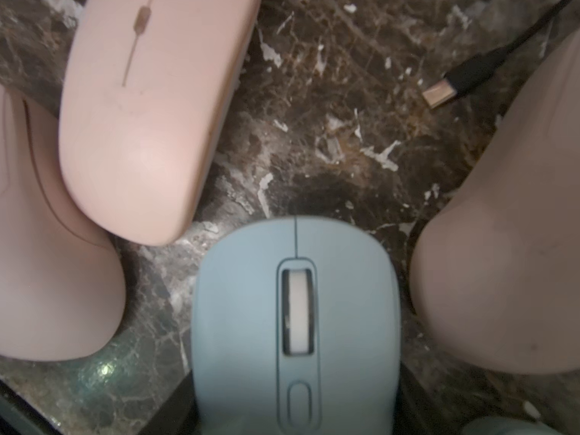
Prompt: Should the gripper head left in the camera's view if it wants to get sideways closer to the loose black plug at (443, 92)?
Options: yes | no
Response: no

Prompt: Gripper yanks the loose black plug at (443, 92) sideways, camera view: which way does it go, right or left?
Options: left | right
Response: left

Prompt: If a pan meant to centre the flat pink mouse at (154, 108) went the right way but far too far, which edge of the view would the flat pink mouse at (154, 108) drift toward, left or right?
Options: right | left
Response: right

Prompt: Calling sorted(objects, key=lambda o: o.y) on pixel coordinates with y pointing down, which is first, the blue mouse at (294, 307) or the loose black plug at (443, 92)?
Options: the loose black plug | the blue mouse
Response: the loose black plug

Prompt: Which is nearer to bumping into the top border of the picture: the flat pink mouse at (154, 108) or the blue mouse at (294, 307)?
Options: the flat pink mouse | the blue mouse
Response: the flat pink mouse

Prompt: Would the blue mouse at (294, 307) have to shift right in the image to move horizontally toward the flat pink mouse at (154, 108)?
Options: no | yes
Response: no

